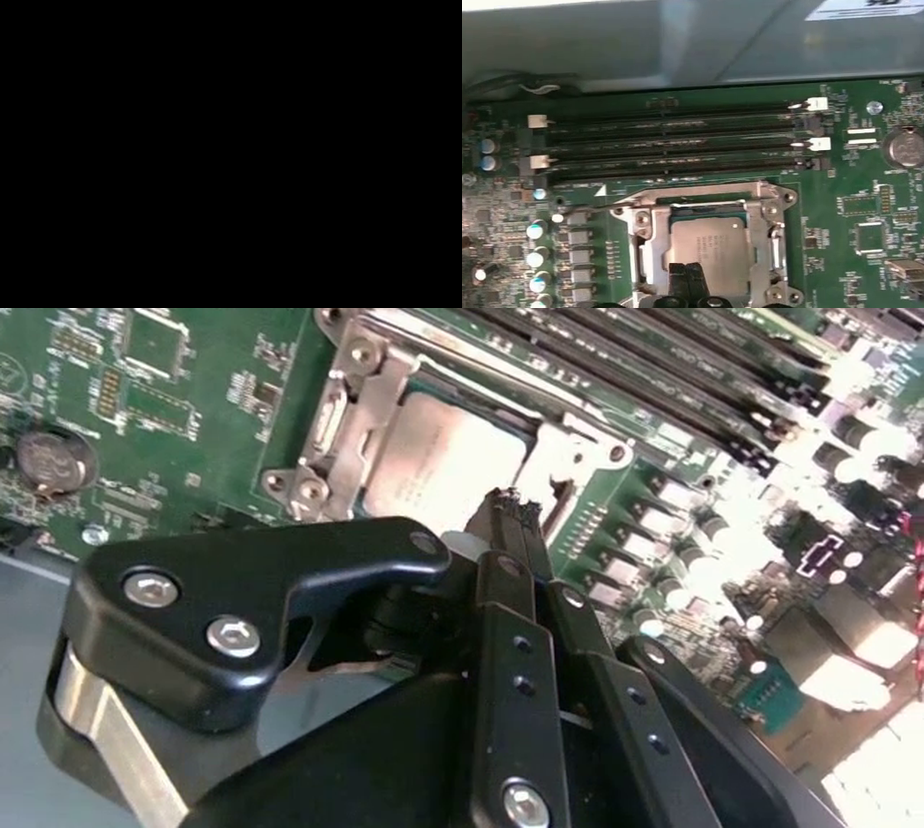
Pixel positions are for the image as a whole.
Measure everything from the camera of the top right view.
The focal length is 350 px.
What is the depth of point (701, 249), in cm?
18.3
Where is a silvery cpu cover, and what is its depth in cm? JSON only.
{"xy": [647, 240], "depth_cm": 18.5}
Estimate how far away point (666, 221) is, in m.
0.18
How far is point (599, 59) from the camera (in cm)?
14.3
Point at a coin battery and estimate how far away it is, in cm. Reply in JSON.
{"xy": [903, 147], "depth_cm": 18.8}
